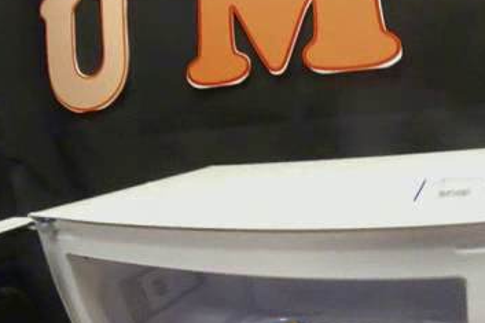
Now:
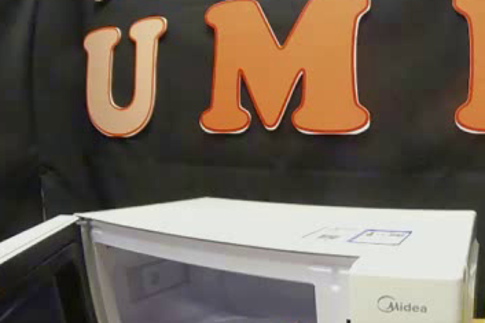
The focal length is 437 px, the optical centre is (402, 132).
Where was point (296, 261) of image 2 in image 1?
[429, 244]
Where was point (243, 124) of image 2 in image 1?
[242, 71]
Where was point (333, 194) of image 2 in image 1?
[365, 147]
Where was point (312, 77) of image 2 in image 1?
[324, 4]
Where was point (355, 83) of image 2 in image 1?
[379, 6]
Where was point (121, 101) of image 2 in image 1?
[89, 67]
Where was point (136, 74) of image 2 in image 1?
[104, 33]
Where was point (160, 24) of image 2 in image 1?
out of view
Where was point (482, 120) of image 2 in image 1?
out of view
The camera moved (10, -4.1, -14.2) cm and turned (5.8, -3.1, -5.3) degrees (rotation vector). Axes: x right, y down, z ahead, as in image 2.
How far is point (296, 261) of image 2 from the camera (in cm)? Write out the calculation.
Match in image 1: (429, 244)
Lens distortion: too large to triangulate
Depth ≈ 32.0 cm
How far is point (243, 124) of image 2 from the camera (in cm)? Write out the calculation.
Match in image 1: (242, 71)
Lens distortion: too large to triangulate
Depth ≈ 81.3 cm
